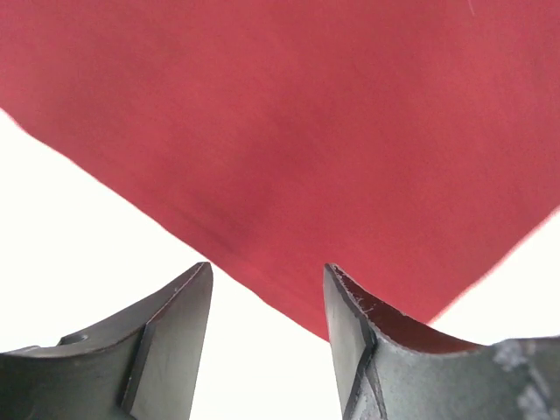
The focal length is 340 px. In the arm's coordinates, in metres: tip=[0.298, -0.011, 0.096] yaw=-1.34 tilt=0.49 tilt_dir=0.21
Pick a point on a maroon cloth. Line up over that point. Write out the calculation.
Maroon cloth: at (374, 137)
Going straight down, the gripper lands at: (271, 202)
Offset right in the picture ≈ 0.067 m
Offset up in the picture ≈ 0.044 m
Picture right, in the arm's axes = (cos(yaw), sin(yaw)) = (cos(-1.34), sin(-1.34)) = (0.229, -0.973)
Picture up, in the arm's axes = (-sin(yaw), cos(yaw)) = (0.973, 0.229)
Move = offset right × picture right + offset up × picture up = 0.067 × (0.229, -0.973) + 0.044 × (0.973, 0.229) = (0.058, -0.055) m
New position = tip + move = (0.298, -0.011) + (0.058, -0.055) = (0.356, -0.066) m
Distance to move = √(0.058² + (-0.055)²) = 0.080 m
Lined up before the move (within 0.02 m)? 0.080 ≥ 0.02, so no
